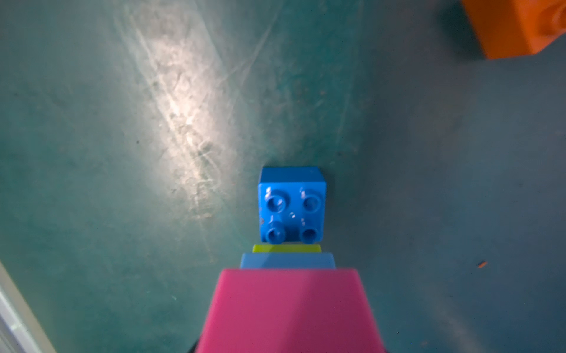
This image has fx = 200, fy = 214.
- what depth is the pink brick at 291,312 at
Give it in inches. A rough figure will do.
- 2 in
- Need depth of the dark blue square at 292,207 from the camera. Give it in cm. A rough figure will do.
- 9 cm
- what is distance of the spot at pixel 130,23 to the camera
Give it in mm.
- 86 mm
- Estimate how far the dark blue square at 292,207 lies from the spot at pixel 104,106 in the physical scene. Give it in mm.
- 102 mm
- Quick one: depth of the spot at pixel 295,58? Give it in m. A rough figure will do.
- 0.09 m
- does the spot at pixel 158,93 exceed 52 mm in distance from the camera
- Yes
